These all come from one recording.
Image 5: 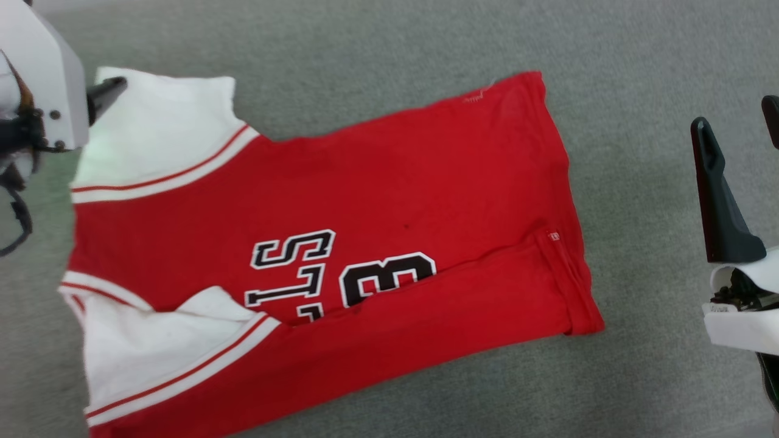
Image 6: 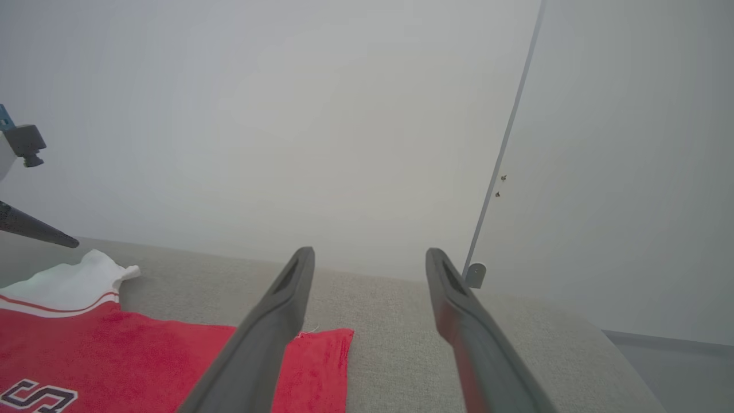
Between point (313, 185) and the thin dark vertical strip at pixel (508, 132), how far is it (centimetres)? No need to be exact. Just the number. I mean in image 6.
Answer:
38
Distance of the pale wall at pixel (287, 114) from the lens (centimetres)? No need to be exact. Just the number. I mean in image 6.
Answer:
52
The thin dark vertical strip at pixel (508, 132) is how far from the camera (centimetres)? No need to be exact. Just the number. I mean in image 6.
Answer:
52
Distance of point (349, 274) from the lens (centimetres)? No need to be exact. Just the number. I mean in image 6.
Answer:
43
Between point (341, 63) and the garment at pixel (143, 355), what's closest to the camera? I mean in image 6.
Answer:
garment at pixel (143, 355)
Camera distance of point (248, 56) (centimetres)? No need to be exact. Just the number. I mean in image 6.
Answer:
48
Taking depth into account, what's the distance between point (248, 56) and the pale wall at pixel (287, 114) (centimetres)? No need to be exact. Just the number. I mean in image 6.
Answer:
11
